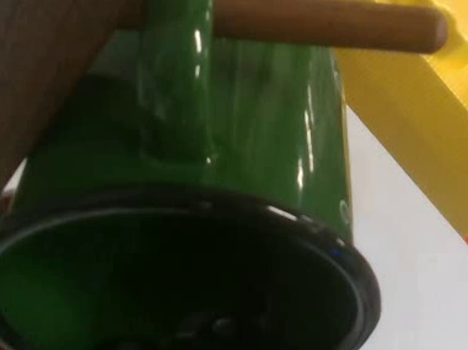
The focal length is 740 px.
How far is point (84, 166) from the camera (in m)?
0.141
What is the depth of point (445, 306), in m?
0.518
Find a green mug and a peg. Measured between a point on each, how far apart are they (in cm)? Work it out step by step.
Green mug: pixel (214, 160), depth ≈ 14.0 cm
Peg: pixel (324, 23), depth ≈ 13.6 cm
Gap across the image ≈ 3.3 cm
Depth gap = 14.0 - 13.6 = 0.4 cm
Straight-line distance = √(gap across the image² + depth gap²) = √(3.3² + 0.4²) = 3.3 cm
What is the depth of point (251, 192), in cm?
13.8
